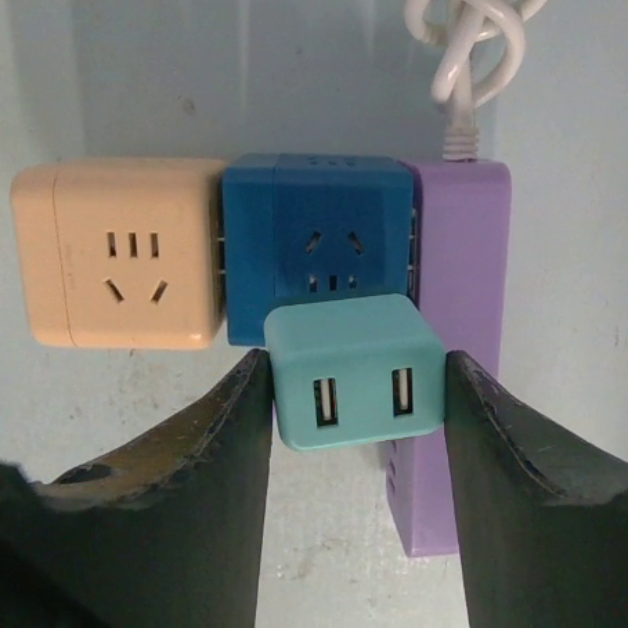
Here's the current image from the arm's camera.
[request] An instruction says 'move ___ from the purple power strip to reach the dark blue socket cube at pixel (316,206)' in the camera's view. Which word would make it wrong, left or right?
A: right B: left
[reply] A
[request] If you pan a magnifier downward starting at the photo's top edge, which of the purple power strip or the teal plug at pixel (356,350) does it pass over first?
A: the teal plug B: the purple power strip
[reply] B
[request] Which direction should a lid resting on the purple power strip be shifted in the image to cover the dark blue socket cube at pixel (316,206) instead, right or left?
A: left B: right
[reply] A
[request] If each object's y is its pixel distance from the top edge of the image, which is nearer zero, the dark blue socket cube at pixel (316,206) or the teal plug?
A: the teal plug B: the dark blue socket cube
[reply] B
